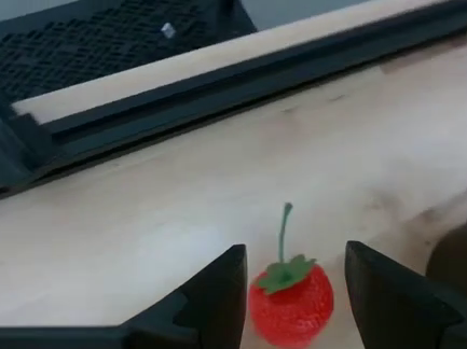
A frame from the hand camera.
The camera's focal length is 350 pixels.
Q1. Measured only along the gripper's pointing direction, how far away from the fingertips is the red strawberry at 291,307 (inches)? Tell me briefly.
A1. It's 0.7 in.

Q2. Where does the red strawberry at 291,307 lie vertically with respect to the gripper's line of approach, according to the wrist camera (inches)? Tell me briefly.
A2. 1.3 in down in the wrist view.

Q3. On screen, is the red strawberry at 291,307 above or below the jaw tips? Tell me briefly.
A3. The red strawberry at 291,307 appears below the jaw tips in the photo.

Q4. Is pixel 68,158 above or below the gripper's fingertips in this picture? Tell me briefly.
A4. In the picture, pixel 68,158 is above the gripper's fingertips.

